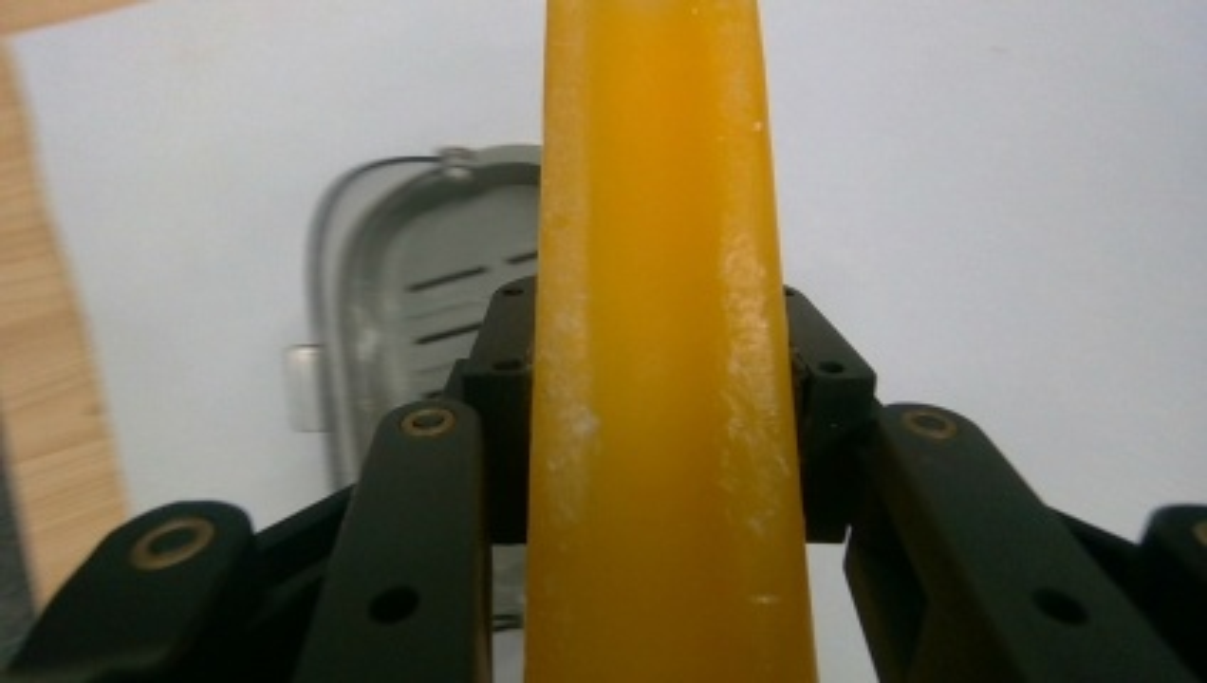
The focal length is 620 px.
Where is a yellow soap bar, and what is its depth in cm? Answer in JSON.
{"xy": [667, 579], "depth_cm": 6.9}
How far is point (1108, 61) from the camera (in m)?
0.26
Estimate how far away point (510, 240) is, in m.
0.18
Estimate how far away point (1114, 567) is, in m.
0.06
